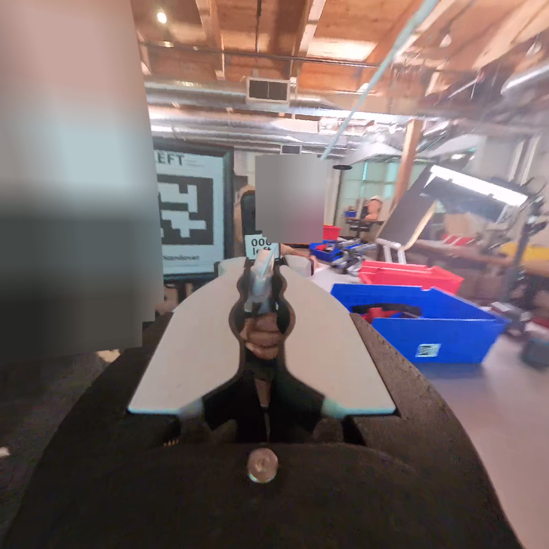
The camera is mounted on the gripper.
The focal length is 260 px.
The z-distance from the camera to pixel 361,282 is 116 cm.
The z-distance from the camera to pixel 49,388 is 22 cm.
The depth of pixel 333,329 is 9 cm.
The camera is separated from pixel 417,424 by 6 cm.
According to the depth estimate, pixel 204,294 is 10 cm from the camera.
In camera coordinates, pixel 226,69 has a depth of 446 cm.
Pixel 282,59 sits 408 cm from the camera.
